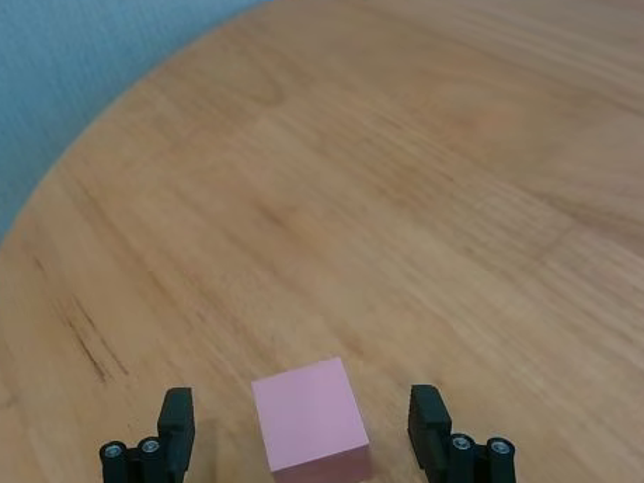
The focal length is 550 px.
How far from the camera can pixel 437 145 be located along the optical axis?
0.932ft

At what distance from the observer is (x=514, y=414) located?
191 mm

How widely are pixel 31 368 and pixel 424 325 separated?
164mm

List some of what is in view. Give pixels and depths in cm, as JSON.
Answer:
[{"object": "pale pink cube", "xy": [312, 427], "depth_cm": 16.3}]

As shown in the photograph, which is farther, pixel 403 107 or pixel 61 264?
pixel 403 107

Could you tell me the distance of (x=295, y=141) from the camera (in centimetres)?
29.9

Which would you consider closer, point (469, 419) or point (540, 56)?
point (469, 419)

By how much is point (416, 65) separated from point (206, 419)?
0.773 feet

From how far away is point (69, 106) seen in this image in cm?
39.8

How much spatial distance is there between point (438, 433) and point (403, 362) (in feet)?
0.163

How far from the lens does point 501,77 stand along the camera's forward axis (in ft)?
1.031

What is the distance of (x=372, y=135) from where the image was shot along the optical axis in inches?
11.61

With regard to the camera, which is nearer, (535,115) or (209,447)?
(209,447)

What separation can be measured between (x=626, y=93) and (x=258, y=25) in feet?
0.759

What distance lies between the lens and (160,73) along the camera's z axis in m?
0.363

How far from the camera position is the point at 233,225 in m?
0.263

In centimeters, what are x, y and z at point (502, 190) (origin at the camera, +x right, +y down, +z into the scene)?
(8.1, -2.3, 25.9)

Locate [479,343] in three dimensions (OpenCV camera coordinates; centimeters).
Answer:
(5.8, 3.8, 21.0)
